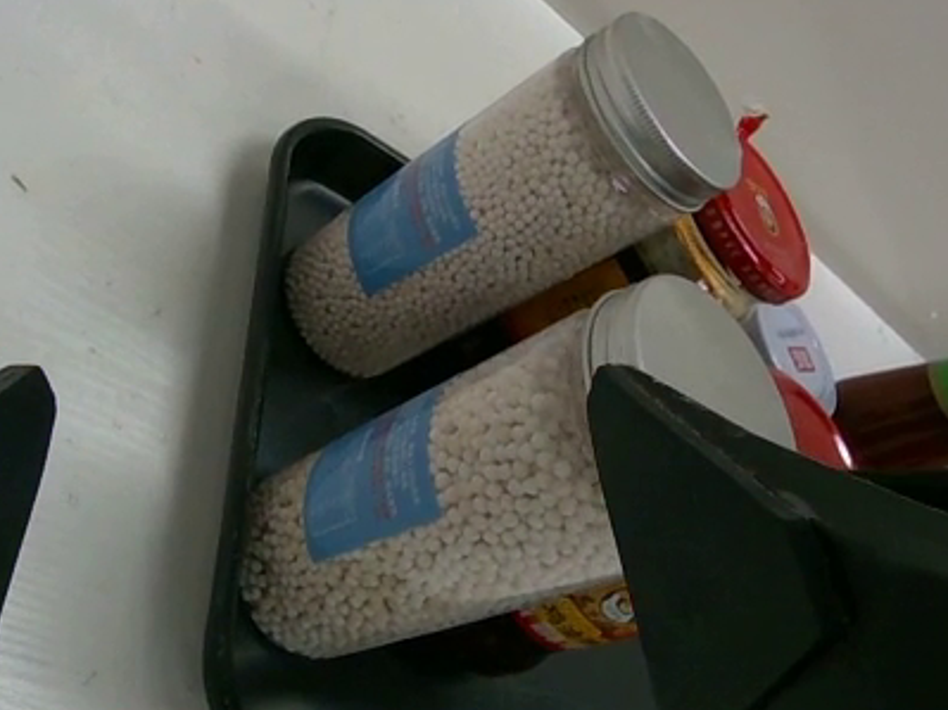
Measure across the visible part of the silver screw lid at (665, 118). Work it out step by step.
True size ≈ 5.4 cm
Endpoints: (604, 26), (716, 194)
Size in pixels = √((716 − 604)² + (194 − 26)²) = 202 px
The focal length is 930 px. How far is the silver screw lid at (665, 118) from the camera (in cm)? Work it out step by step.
Depth = focal length × true size ÷ size in pixels = 930 × 5.4 ÷ 202 = 24.9 cm
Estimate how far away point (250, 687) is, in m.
0.261
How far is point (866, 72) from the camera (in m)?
0.652
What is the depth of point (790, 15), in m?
0.627
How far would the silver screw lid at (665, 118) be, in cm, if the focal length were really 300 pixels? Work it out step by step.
Depth = focal length × true size ÷ size in pixels = 300 × 5.4 ÷ 202 = 8.0 cm
